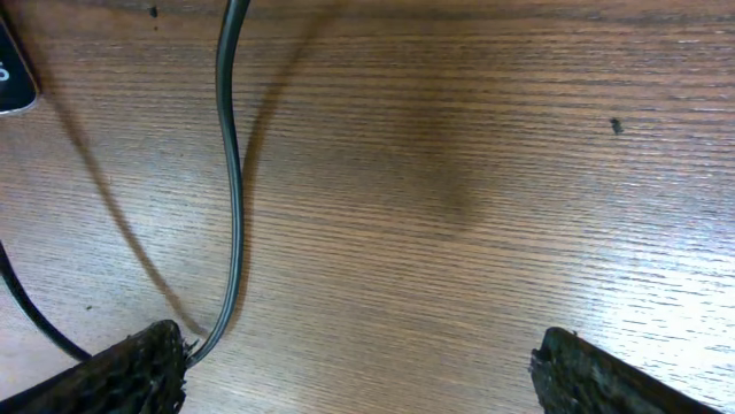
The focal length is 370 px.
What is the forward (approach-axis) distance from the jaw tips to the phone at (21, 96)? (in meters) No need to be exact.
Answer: 0.08 meters
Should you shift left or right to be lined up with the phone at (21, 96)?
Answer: left
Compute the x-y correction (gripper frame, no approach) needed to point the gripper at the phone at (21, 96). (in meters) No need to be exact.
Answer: left by 0.14 meters / up by 0.05 meters
